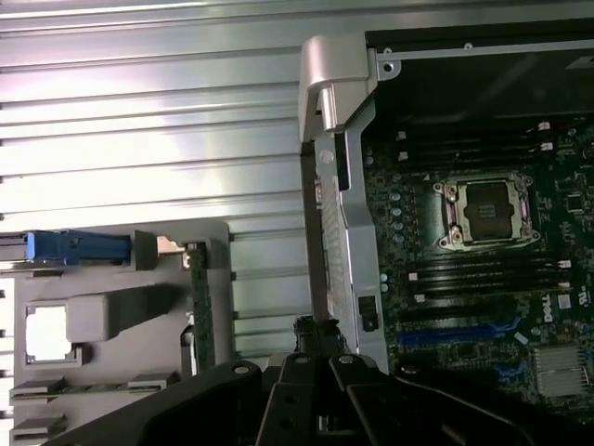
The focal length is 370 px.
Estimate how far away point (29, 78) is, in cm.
39.6
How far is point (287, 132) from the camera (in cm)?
38.7
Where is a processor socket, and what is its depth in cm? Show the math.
Location: (485, 208)
Opposite edges: (443, 216), (529, 207)
Size in pixels = √((529 - 443)² + (216 - 207)²) = 86 px
Actual size ≈ 8.7 cm
Depth = focal length · actual size / size in pixels = 370 · 8.7 / 86 = 37.4 cm
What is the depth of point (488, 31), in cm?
22.2
